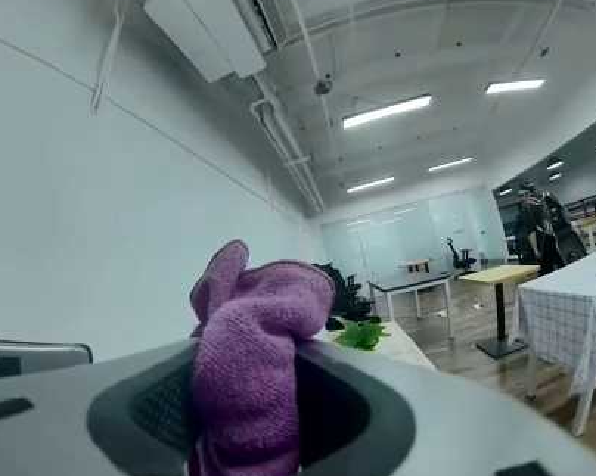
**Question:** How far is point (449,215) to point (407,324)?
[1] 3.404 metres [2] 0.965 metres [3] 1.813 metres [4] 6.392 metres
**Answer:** 1

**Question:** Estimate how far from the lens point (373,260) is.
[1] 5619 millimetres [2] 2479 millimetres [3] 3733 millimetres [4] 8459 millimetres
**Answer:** 1

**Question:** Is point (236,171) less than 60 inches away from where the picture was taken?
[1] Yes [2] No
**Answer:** 2

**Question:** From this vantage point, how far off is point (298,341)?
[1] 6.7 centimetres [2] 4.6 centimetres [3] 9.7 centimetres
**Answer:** 3

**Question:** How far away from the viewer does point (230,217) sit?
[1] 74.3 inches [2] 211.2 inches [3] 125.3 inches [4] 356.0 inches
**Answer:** 1

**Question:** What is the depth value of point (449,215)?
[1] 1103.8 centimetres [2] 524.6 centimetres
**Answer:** 2

